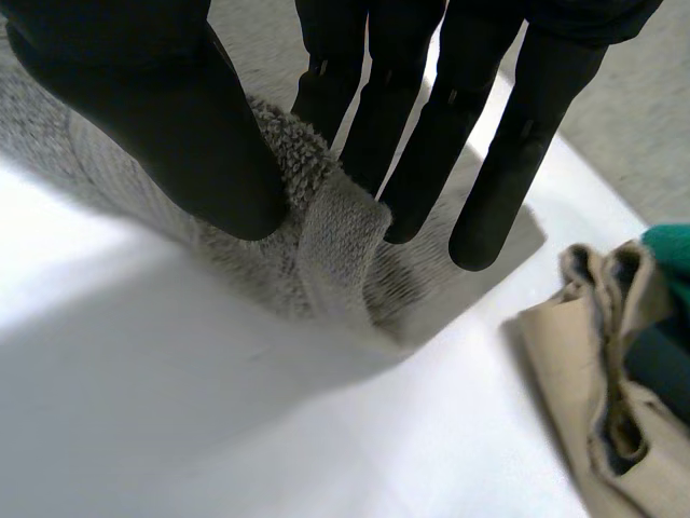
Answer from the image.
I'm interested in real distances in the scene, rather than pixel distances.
1. Please determine how far apart the point at (398, 360) and the point at (179, 244) are.
99 mm
2. Could you estimate how far the point at (169, 234) is from the camera?
155 mm
3. what is distance of the point at (398, 360) to the camera
179 mm
4. Quick one: depth of the point at (179, 244)?
157 mm
